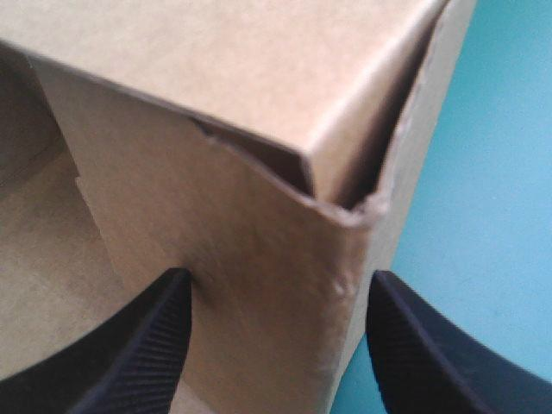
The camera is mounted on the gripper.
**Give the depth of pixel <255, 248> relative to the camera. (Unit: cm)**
Pixel <255, 248> is at a depth of 9.4 cm.

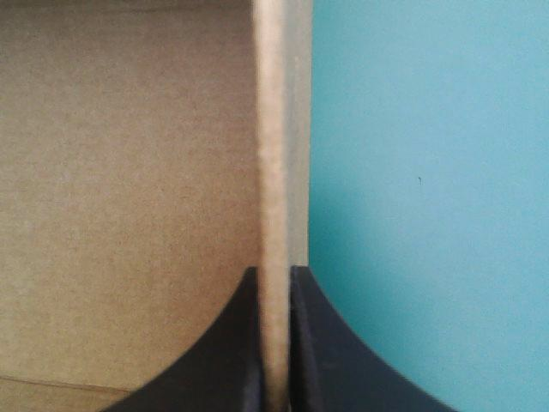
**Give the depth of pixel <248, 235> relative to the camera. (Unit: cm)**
Pixel <248, 235> is at a depth of 17.2 cm.

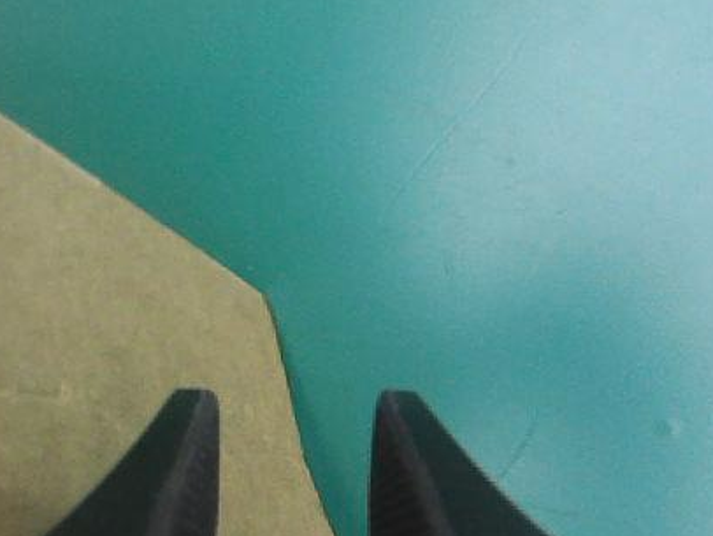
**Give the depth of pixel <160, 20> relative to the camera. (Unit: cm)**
Pixel <160, 20> is at a depth of 29.5 cm.

